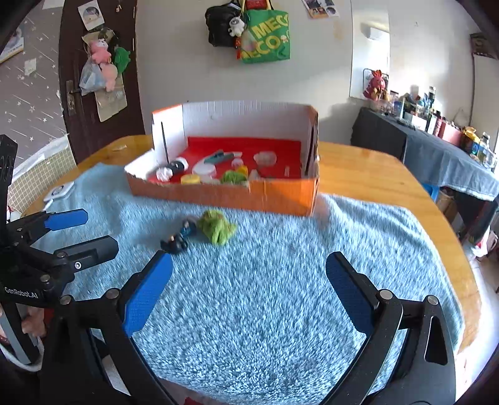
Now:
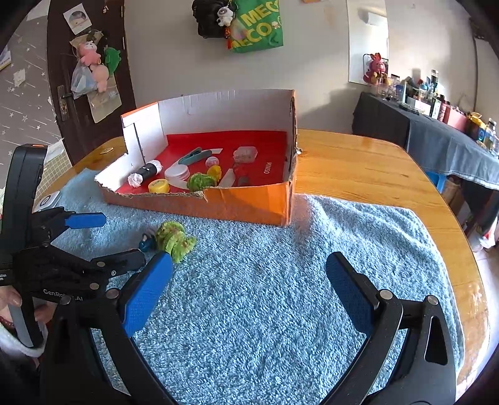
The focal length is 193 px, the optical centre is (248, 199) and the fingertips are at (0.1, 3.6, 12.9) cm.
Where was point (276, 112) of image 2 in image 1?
[293, 123]
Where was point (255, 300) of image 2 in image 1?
[293, 272]
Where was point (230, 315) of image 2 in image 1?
[275, 285]
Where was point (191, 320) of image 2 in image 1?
[240, 291]
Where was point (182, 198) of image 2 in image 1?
[225, 189]
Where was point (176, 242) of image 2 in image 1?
[224, 225]
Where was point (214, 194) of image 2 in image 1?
[257, 186]
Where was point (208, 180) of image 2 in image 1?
[241, 177]
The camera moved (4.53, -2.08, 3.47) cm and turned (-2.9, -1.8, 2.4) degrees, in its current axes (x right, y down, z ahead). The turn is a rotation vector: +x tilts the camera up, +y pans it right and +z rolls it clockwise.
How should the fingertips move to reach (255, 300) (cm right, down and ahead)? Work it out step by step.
In image 1: (293, 272)
Lens distortion: too large to triangulate
Depth ≈ 13.6 cm
Right of the camera ≈ 0.6 cm
Down from the camera ≈ 8.0 cm
From the fingertips = (right, down, depth) − fingertips = (0.6, 8.0, 13.6) − (0.1, 3.6, 12.9) = (0.5, 4.4, 0.7) cm
Between the fingers? no
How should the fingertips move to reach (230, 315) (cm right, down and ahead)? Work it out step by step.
In image 1: (275, 285)
Lens distortion: too large to triangulate
Depth ≈ 12.7 cm
Right of the camera ≈ -1.3 cm
Down from the camera ≈ 8.9 cm
From the fingertips = (right, down, depth) − fingertips = (-1.3, 8.9, 12.7) − (0.1, 3.6, 12.9) = (-1.4, 5.3, -0.2) cm
Between the fingers? no
